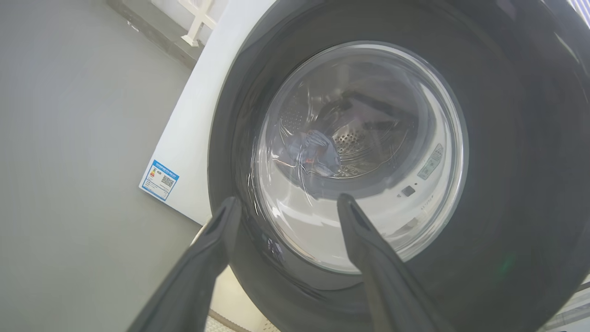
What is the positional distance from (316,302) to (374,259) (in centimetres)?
27.1

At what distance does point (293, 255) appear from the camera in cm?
34.0

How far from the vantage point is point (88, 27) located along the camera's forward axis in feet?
2.797

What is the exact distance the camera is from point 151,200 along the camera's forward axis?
595 millimetres

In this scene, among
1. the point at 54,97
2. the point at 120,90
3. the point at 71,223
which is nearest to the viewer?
the point at 71,223

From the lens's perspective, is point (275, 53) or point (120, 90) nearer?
point (275, 53)

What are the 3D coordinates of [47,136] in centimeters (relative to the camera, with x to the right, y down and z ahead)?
(-60.9, -10.2, 51.8)

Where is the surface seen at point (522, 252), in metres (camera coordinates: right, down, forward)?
(0.192, 0.063, 0.181)

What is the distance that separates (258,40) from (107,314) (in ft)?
1.799

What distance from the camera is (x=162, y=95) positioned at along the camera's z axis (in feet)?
2.941

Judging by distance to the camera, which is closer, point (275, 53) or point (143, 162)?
point (275, 53)

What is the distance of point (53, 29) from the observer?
729 millimetres

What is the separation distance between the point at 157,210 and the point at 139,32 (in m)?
1.023

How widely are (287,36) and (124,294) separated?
0.562 metres

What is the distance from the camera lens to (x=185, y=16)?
44.62 inches

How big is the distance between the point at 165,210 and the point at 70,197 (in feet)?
0.652

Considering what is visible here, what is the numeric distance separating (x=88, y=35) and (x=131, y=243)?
2.938 feet

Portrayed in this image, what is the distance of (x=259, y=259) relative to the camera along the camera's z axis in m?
0.364

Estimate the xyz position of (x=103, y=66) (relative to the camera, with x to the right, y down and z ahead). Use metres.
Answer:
(-0.703, -0.409, 0.783)

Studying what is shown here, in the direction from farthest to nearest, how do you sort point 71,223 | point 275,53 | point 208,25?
point 208,25 > point 71,223 > point 275,53

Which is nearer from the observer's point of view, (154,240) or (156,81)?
(154,240)

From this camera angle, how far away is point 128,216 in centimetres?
53.2

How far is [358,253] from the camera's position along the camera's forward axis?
8.1cm
